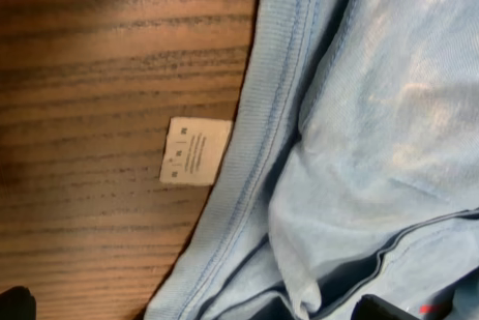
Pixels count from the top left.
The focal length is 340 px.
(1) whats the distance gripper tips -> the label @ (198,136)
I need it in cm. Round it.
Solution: Around 6 centimetres.
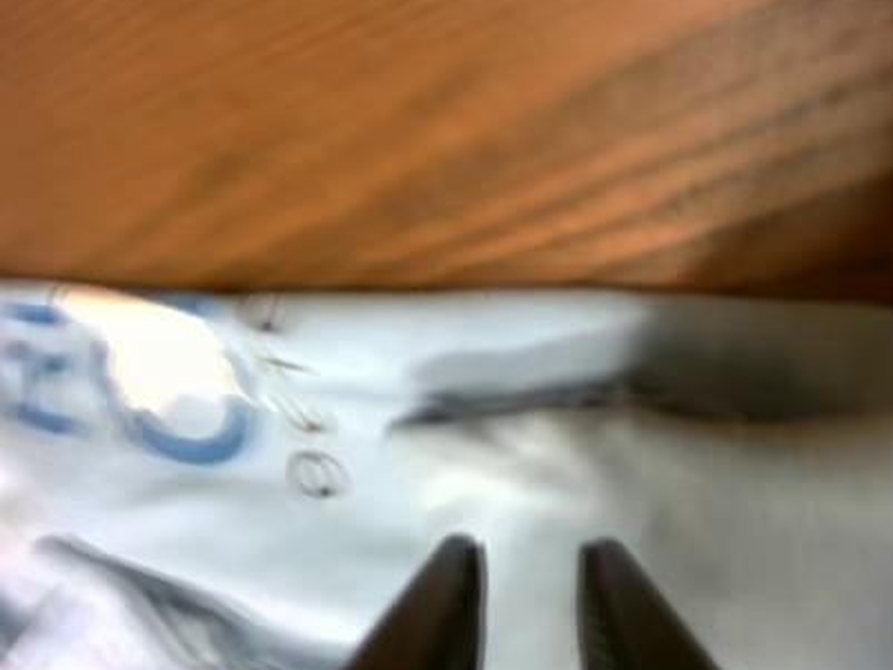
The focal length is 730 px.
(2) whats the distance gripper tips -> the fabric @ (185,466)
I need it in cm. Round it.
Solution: Around 16 centimetres.
